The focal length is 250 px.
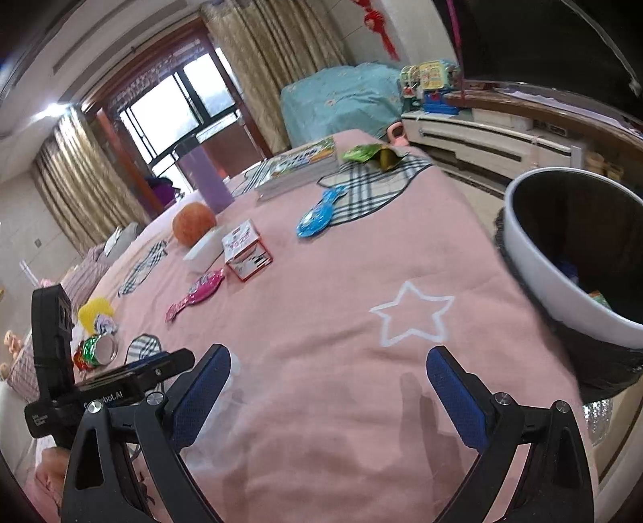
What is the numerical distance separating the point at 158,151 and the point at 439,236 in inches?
166.18

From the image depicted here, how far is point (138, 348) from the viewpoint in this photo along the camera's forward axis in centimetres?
26.4

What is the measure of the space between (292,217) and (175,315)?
8.25 inches

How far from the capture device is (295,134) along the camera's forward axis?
193.6cm

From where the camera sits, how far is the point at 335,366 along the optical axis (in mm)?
151

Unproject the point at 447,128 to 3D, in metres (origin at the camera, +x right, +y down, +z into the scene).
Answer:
(0.647, -0.789, 1.043)

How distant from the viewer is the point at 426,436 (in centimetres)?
9.9

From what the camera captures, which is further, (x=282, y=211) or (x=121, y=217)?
(x=121, y=217)

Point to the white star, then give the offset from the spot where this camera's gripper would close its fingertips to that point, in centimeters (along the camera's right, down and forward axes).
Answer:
(412, 316), offset (5.5, -1.0, 2.5)

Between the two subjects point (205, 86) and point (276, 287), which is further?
point (205, 86)

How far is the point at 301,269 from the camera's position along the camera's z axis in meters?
0.24

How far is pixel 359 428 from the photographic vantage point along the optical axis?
4.58 inches

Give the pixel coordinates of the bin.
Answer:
(563, 258)

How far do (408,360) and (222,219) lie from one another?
0.46m

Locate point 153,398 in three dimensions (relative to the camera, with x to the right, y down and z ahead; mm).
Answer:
(-59, 42, 61)

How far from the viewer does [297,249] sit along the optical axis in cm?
27.1

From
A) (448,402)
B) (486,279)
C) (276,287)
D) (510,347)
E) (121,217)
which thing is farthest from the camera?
(121,217)

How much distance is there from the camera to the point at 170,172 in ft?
10.04

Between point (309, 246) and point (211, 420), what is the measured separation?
195 millimetres
